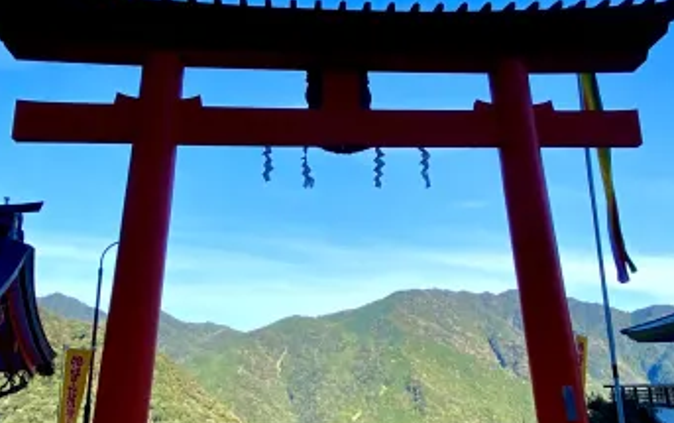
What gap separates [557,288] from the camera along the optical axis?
27.2 ft

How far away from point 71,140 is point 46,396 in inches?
1468

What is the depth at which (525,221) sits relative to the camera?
8512 mm

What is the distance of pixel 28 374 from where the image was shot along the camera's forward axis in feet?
42.2

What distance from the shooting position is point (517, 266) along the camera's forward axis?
8476 mm

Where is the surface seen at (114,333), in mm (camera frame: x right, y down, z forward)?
(-2693, 1455, 7725)

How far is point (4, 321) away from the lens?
1025 cm

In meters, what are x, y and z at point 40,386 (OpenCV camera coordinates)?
(-19.20, 11.19, 41.52)

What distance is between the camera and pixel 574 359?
8006 millimetres

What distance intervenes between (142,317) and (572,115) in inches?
262

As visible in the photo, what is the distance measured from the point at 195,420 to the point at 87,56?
3977cm

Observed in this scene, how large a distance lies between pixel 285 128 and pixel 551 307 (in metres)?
4.37

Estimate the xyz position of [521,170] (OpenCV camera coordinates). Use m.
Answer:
(2.63, -0.61, 8.63)

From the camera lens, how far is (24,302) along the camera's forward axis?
34.7ft

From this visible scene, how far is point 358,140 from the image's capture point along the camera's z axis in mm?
8829

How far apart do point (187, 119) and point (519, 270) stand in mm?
5063

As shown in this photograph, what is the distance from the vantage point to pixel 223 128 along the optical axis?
28.6ft

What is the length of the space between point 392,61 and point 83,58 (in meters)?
4.52
